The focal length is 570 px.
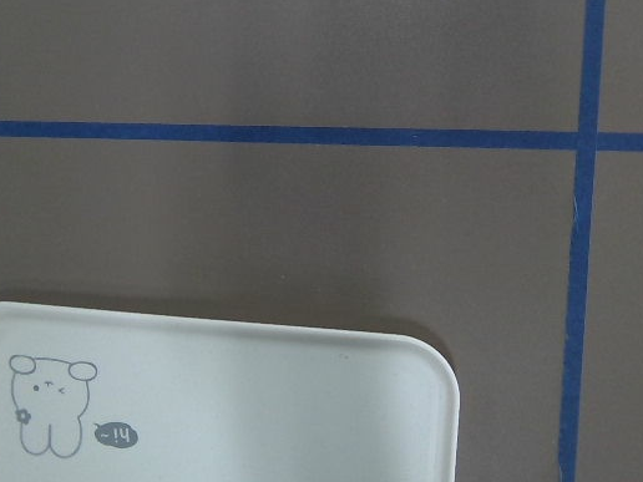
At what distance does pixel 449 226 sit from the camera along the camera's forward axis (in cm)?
33.4

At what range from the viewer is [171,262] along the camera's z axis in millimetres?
354

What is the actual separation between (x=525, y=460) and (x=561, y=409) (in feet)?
0.118

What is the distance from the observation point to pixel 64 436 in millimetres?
363

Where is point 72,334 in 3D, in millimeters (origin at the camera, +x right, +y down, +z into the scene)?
(-157, 59, 359)

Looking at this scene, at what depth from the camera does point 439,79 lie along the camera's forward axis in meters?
0.330

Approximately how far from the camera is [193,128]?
34.8cm

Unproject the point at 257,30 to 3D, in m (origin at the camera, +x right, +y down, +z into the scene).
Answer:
(-0.038, -0.126, 0.341)

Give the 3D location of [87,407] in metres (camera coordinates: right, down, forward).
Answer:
(-0.148, 0.106, 0.361)

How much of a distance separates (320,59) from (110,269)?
0.184m

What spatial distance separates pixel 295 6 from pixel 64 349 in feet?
0.840

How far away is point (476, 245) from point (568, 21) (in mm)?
134

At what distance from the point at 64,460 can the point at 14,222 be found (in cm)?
15.6

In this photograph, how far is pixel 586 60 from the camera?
32.1cm

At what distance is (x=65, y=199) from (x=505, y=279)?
273mm

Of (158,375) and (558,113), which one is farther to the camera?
(158,375)

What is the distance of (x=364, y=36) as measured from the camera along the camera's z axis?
334 millimetres

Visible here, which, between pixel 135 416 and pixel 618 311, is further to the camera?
pixel 135 416

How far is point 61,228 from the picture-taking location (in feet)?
1.183

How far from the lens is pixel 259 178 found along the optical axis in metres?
0.345
